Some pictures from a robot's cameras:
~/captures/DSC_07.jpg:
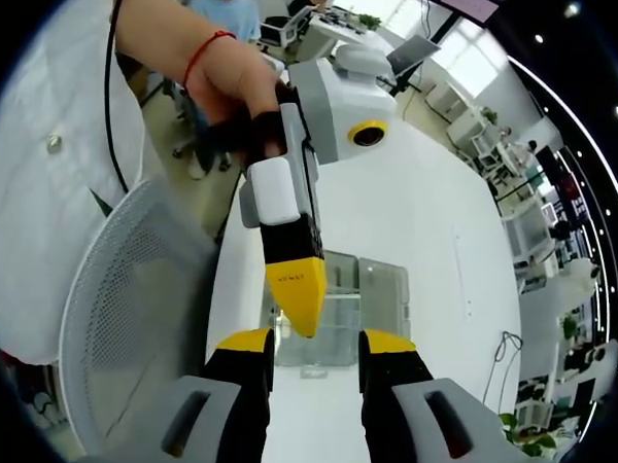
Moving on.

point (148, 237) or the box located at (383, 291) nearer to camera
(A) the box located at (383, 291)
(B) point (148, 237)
B
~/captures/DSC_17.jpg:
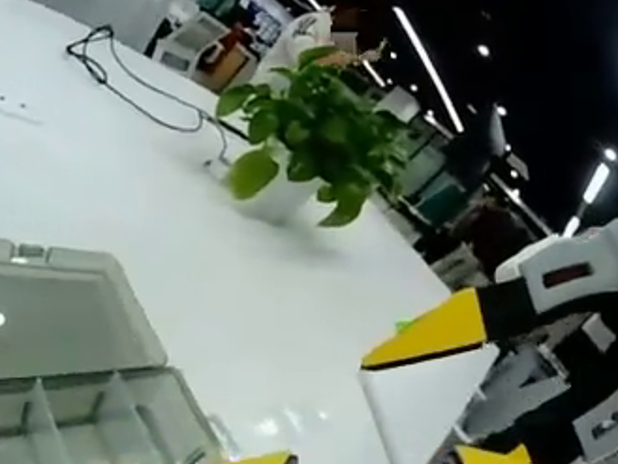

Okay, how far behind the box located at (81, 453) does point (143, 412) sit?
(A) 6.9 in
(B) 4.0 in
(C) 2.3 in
C
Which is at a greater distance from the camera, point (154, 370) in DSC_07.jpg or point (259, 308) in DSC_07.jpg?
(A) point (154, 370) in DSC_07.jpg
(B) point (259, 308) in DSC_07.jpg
B
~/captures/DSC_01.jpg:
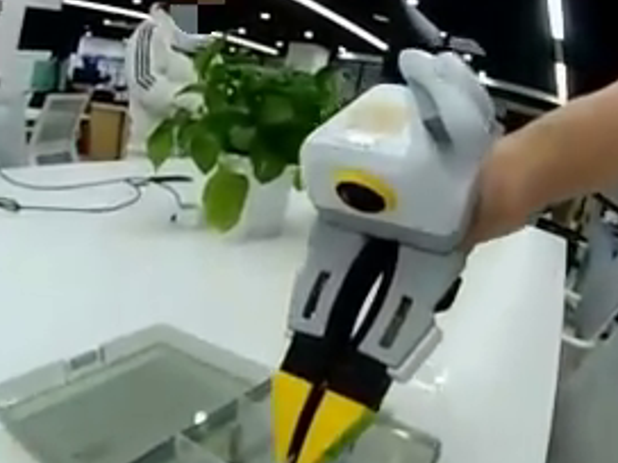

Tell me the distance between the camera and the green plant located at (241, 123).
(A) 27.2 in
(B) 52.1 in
A
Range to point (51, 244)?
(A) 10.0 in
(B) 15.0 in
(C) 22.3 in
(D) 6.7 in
C
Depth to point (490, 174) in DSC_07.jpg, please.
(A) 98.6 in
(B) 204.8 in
A
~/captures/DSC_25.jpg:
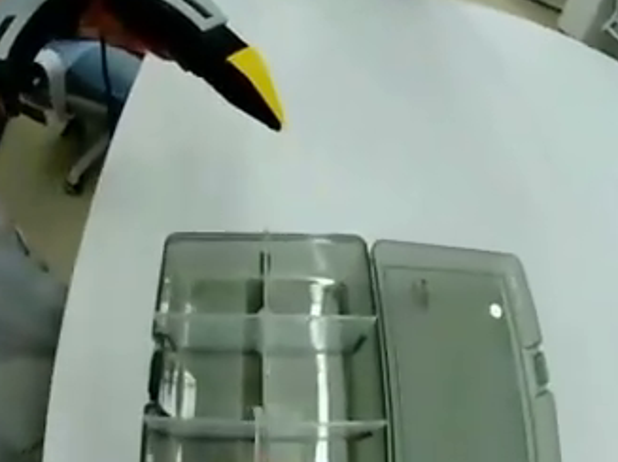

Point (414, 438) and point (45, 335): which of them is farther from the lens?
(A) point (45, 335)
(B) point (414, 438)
A
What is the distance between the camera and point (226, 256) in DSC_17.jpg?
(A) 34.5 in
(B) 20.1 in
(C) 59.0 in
B
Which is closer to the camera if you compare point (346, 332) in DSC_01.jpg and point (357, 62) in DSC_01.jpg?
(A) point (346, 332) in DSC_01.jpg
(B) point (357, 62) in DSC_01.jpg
A
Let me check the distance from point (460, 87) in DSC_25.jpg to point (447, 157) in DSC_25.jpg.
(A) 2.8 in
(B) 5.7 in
B
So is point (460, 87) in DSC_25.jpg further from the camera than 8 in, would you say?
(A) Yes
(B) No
A
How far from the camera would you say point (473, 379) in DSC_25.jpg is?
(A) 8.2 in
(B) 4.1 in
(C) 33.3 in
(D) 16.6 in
A
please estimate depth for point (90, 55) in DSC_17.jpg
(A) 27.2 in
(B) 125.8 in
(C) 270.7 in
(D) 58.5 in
A
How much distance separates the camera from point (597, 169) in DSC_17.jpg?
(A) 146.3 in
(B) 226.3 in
A
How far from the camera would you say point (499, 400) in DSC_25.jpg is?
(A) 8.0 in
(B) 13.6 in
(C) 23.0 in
A
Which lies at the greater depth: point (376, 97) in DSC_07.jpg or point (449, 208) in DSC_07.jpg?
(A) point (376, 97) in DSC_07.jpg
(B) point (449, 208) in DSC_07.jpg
B
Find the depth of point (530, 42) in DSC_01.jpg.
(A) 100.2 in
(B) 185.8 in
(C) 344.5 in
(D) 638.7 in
B
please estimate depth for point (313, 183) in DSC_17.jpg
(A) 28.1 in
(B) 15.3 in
A
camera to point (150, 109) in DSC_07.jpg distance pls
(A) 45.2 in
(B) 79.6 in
A
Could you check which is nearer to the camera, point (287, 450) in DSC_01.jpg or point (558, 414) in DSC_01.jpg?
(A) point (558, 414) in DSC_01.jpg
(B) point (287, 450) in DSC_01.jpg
B
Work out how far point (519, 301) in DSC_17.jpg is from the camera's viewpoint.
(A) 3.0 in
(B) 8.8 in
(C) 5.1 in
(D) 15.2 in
C
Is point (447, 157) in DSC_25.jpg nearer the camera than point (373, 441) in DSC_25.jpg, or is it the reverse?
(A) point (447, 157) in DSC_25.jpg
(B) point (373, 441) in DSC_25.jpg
B
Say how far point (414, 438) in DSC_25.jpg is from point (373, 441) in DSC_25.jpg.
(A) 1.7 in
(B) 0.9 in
B
